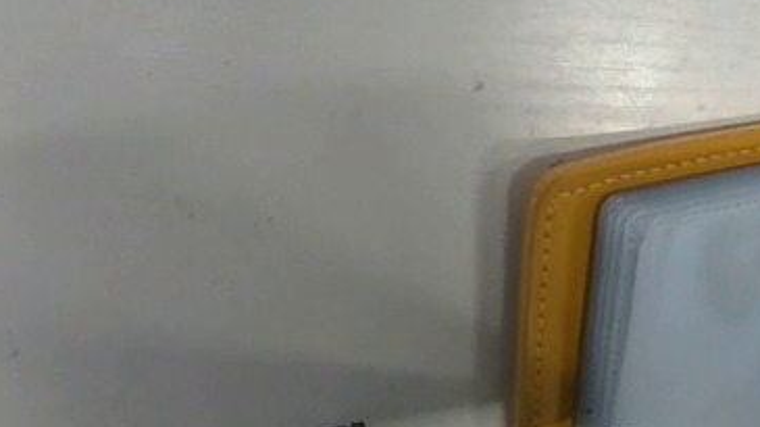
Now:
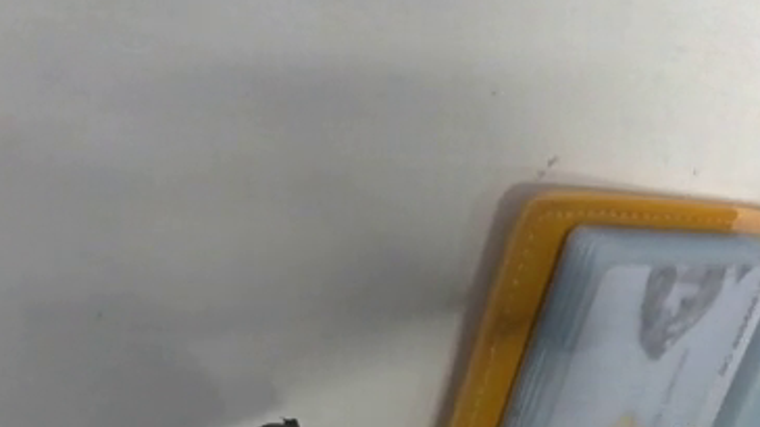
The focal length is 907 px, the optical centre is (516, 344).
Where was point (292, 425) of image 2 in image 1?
moved
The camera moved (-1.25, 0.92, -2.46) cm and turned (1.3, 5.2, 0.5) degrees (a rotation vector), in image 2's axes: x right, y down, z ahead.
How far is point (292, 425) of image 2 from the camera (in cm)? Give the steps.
In image 1: it moved, so can't triangulate
Estimated depth ≈ 14.6 cm
